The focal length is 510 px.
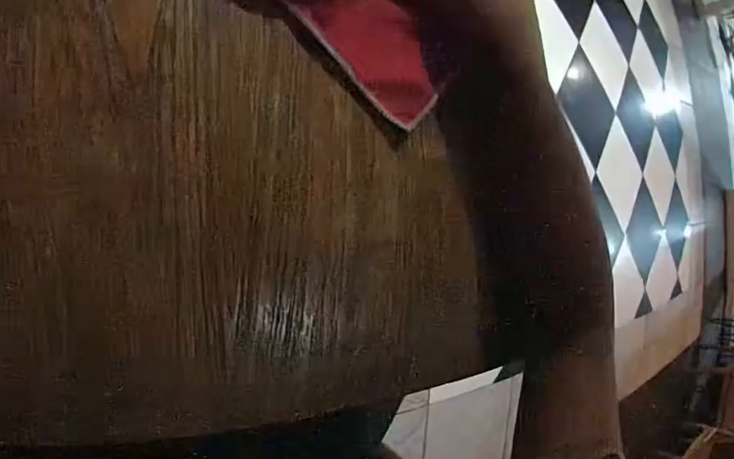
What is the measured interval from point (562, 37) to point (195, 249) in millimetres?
1851

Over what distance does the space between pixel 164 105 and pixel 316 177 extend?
0.10 meters

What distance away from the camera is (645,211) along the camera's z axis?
83.29 inches

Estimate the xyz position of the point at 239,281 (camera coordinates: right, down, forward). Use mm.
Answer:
(-71, 30, 278)

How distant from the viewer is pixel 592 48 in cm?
191.3

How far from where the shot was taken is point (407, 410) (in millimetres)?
1345

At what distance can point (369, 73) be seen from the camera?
324 millimetres

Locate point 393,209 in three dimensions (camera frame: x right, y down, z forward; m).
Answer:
(0.017, -0.013, 0.337)

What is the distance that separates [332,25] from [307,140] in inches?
3.14

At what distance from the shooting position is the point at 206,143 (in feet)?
0.88

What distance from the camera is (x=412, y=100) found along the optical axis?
0.34 meters

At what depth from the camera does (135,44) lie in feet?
0.79

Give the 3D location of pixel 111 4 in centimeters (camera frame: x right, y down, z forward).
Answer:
(-13.7, -12.3, 23.0)

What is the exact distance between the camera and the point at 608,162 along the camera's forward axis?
1.89m

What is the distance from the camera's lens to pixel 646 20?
2.33 meters

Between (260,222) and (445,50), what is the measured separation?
0.612 feet

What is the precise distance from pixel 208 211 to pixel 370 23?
170 millimetres
